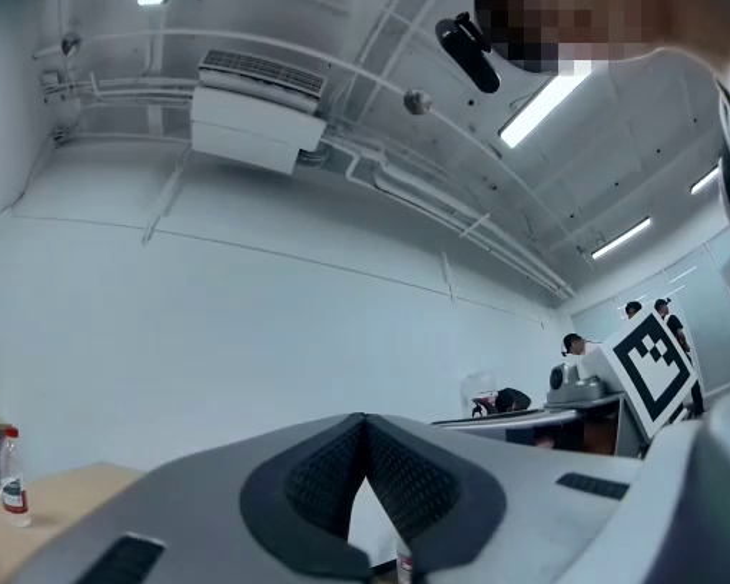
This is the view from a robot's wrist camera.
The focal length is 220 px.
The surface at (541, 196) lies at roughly 2.865 meters from the camera.
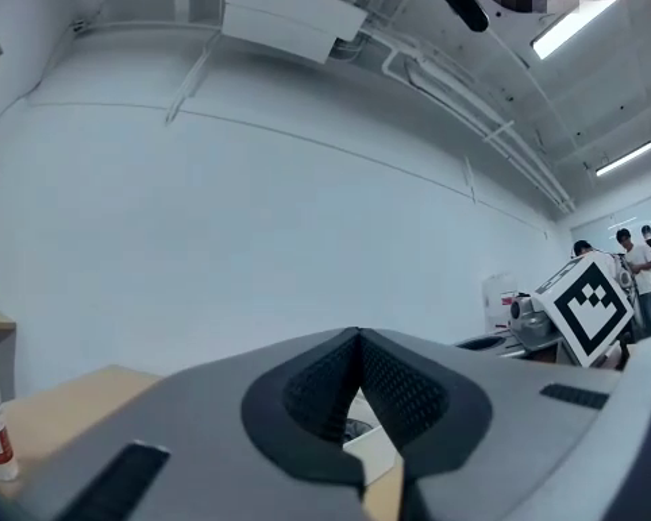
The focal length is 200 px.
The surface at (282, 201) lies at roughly 1.118 meters from the camera.
